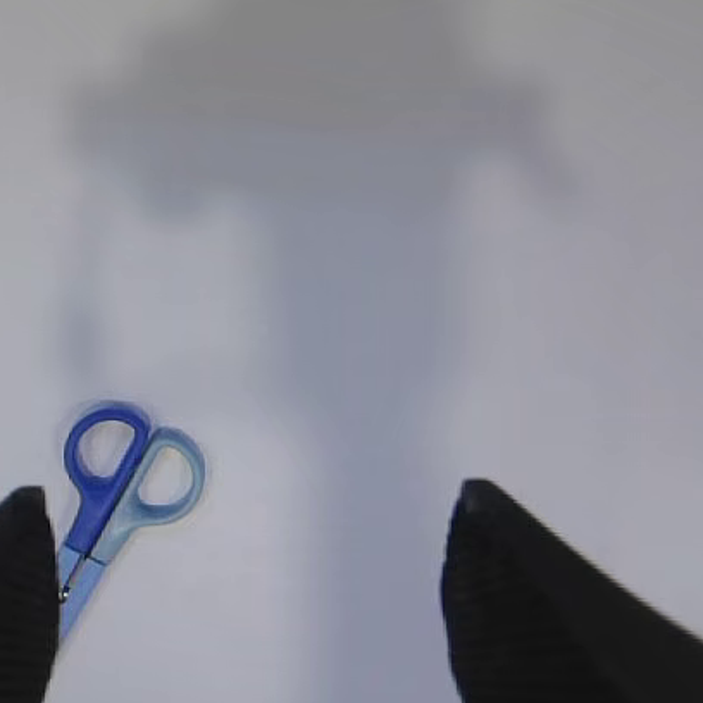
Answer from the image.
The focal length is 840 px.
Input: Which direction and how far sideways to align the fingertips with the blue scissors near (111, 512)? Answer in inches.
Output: About 1.9 inches to the left, I think.
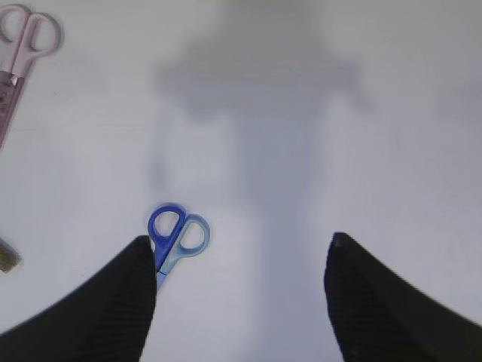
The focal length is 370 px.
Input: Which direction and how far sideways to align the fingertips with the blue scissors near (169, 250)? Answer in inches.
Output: About 2.2 inches to the left, I think.
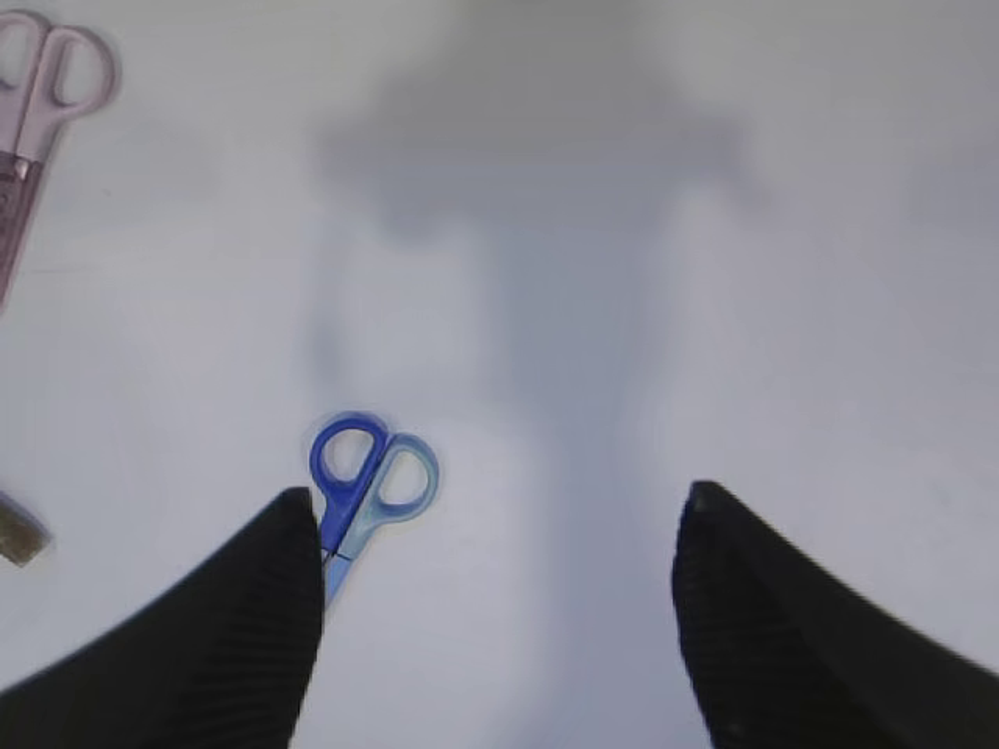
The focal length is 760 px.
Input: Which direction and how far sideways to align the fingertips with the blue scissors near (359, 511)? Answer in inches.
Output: About 2.1 inches to the left, I think.
